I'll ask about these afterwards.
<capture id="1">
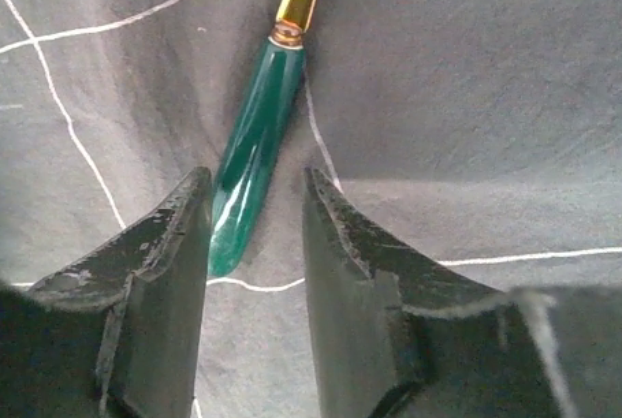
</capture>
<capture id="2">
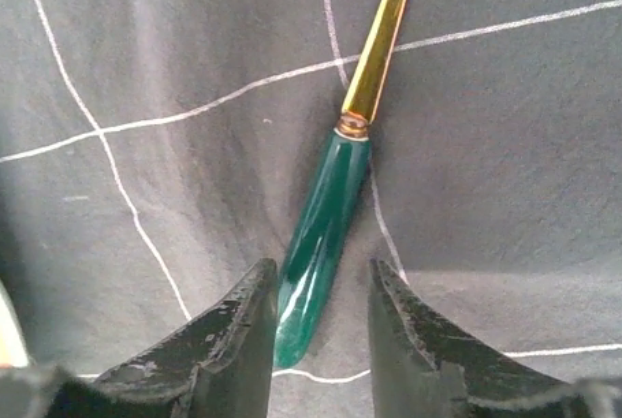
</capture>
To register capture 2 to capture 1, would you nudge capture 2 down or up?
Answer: up
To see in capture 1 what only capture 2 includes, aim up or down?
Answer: up
